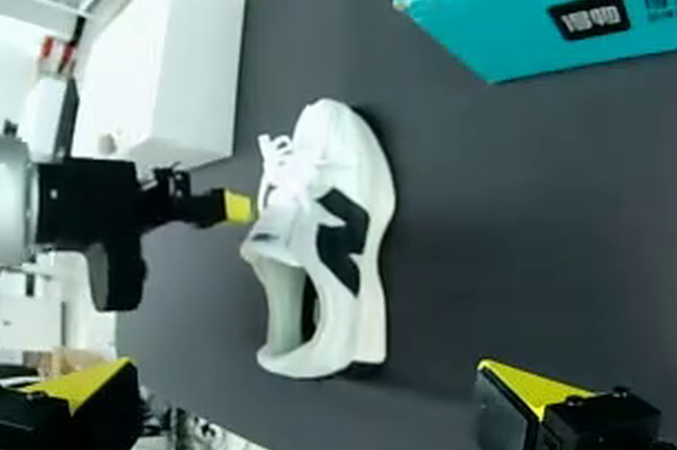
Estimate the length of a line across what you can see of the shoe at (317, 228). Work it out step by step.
Actual size: about 28.6 cm
Edges: (308, 378), (325, 100)
Size in the image = sqrt((325 - 308)^2 + (378 - 100)^2) = 279 px
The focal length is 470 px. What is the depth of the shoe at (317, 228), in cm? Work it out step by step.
Distance = focal length * actual size / size in the image = 470 * 28.6 / 279 = 48.2 cm
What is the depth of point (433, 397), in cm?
40.4
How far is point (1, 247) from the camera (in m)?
0.264
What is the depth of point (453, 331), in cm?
40.5
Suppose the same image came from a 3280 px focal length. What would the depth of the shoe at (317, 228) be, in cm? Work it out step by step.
Distance = focal length * actual size / size in the image = 3280 * 28.6 / 279 = 336.2 cm
